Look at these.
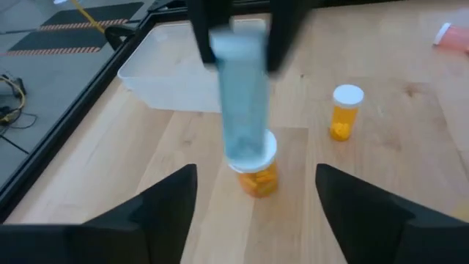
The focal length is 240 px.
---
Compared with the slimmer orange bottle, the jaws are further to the left in the image.
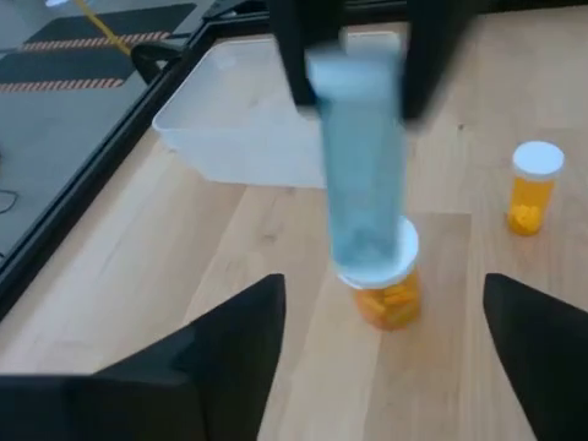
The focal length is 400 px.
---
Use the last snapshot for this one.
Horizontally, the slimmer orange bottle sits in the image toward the right.
